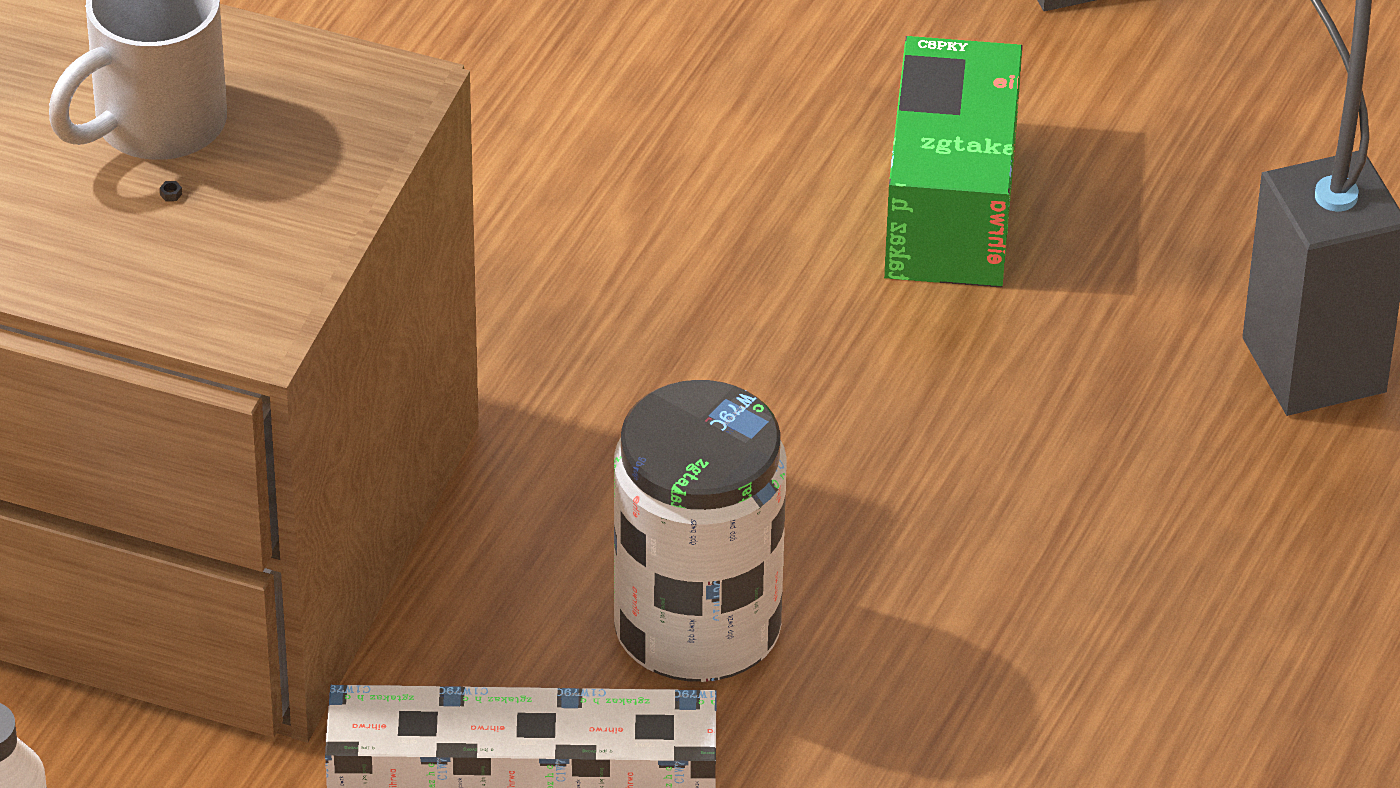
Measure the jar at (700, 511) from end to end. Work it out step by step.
Actual size ≈ 16.1 cm
Opposite edges: (700, 380), (700, 681)
Apparent size = 681 - 380 = 301 px
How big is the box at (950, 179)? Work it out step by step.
Actual size ≈ 14.1 cm
Opposite edges: (942, 282), (962, 40)
Apparent size = sqrt((962 - 942)^2 + (282 - 40)^2) = 243 px
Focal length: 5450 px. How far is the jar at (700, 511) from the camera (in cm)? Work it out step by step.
Depth = focal length * actual size / apparent size = 5450 * 16.1 / 301 = 291.5 cm
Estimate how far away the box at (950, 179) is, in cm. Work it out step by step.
Depth = focal length * actual size / apparent size = 5450 * 14.1 / 243 = 316.2 cm
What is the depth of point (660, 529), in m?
2.743
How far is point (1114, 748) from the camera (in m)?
2.798
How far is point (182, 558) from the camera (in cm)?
271.6
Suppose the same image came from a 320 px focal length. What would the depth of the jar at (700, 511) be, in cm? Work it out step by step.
Depth = focal length * actual size / apparent size = 320 * 16.1 / 301 = 17.1 cm
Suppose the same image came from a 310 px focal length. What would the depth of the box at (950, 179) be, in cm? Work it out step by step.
Depth = focal length * actual size / apparent size = 310 * 14.1 / 243 = 18.0 cm
